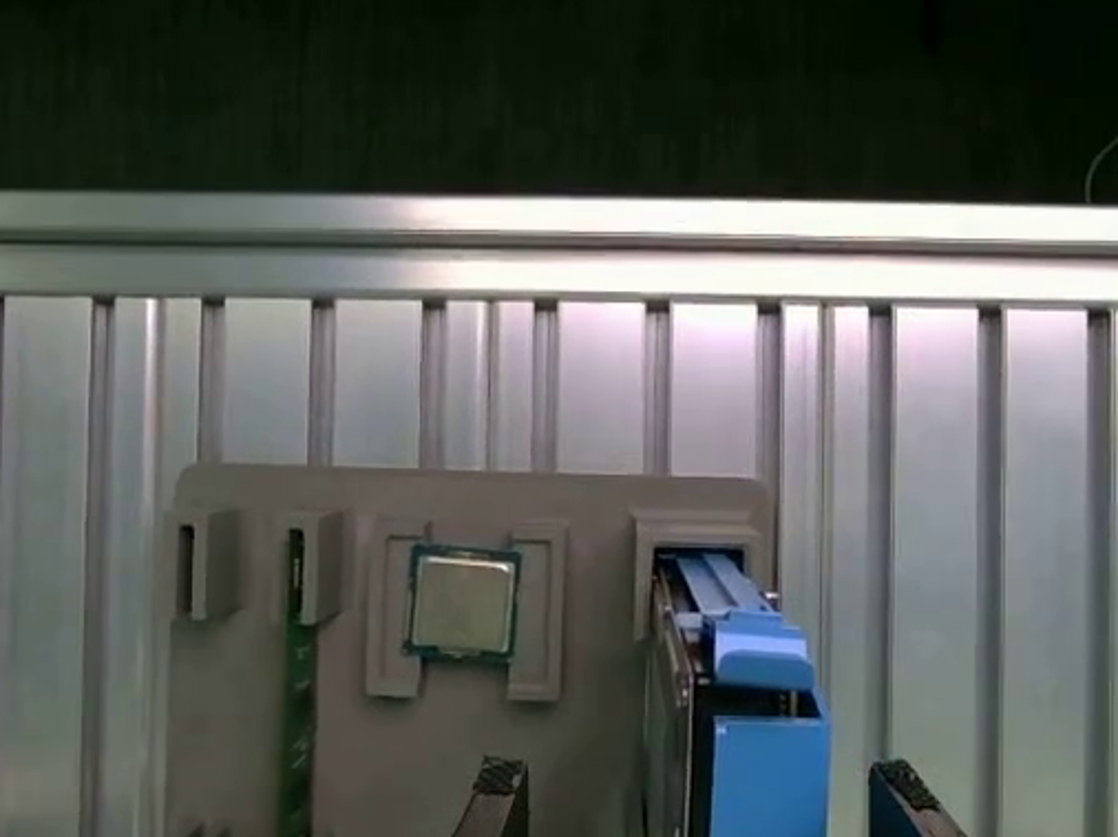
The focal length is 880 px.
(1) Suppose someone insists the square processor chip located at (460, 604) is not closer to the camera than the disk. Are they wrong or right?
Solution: right
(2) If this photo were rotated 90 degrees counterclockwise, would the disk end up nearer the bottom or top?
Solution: top
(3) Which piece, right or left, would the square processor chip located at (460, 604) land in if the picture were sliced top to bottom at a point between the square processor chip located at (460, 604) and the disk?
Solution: left
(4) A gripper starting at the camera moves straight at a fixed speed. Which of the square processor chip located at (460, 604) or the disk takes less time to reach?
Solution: the disk
